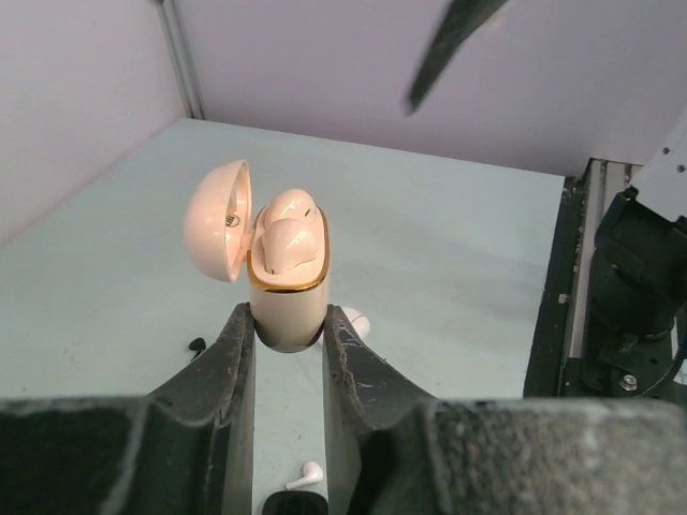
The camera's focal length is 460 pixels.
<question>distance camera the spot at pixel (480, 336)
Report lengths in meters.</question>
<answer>Estimated at 0.486 meters.</answer>
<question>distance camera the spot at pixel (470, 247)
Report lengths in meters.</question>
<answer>Estimated at 0.587 meters.</answer>
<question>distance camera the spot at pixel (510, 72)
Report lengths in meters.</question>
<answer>Estimated at 0.681 meters.</answer>
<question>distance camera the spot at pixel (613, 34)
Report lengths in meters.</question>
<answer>Estimated at 0.608 meters.</answer>
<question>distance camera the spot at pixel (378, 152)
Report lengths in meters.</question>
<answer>Estimated at 0.770 meters.</answer>
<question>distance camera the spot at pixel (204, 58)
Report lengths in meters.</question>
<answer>Estimated at 0.858 meters.</answer>
